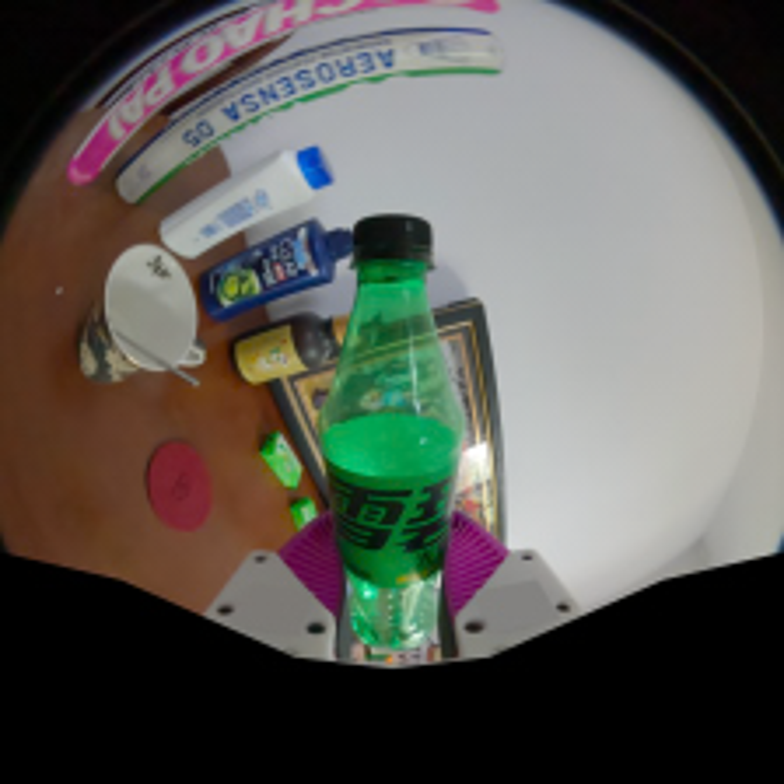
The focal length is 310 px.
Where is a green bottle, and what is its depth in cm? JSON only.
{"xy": [390, 421], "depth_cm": 8.8}
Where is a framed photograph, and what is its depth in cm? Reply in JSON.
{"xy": [463, 337], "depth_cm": 46.3}
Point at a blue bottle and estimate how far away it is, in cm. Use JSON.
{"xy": [302, 257], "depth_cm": 29.8}
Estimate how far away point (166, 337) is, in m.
0.183
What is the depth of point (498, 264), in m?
0.461
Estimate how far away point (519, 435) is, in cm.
60.0
